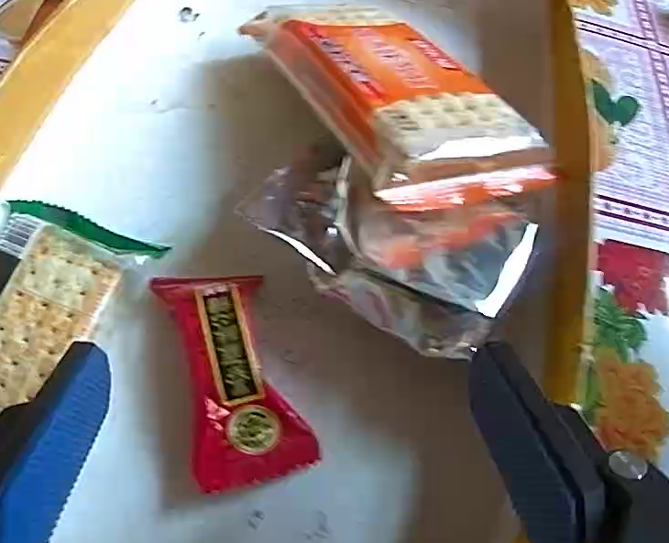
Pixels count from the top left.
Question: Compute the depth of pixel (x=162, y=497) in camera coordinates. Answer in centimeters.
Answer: approximately 14.3 cm

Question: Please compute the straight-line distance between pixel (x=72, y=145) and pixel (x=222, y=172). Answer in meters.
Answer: approximately 0.060 m

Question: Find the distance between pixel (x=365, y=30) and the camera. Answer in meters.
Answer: approximately 0.197 m

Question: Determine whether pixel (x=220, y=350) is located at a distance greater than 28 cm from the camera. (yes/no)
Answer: no

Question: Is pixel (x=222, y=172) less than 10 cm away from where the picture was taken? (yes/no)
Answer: no

